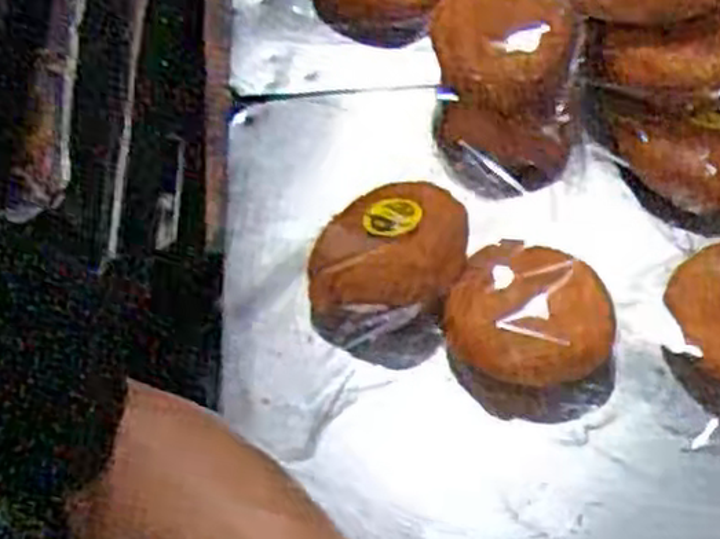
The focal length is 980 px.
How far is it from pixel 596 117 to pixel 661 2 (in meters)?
0.08

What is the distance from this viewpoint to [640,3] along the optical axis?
610 mm

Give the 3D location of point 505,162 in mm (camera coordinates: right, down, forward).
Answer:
(98, -71, 651)

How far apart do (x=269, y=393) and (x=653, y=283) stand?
24.0 centimetres

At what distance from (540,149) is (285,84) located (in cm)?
19.9

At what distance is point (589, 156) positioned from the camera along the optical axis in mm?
632

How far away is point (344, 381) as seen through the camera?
0.59m

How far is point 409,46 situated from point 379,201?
0.18 meters

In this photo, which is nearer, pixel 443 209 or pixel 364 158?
pixel 443 209

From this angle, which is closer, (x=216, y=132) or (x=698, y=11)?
(x=698, y=11)

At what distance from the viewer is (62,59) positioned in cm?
58.5

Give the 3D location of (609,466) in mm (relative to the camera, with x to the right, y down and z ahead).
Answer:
(140, 111, 547)

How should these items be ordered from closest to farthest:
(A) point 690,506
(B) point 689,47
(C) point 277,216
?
1. (A) point 690,506
2. (B) point 689,47
3. (C) point 277,216

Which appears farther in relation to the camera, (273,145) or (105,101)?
(273,145)

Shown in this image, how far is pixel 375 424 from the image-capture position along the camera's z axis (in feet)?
1.90

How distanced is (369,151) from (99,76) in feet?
0.61

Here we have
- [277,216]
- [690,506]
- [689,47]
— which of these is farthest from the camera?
[277,216]

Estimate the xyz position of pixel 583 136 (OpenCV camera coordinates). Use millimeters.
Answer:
(144, -86, 630)

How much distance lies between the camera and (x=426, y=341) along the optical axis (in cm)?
58.0

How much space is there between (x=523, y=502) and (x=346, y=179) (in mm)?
252

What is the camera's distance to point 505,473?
549 mm

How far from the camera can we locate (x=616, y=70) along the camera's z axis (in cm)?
60.9

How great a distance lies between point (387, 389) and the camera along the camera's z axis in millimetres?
582
